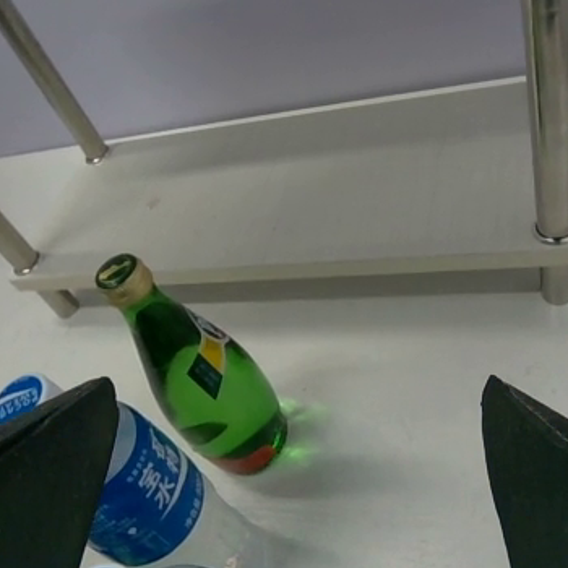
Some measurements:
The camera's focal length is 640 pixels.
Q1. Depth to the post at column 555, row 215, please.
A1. 39.9 centimetres

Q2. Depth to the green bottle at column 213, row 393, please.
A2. 38.3 centimetres

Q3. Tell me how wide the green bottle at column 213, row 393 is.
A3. 5.4 centimetres

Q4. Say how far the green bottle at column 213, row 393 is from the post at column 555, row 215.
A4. 23.9 centimetres

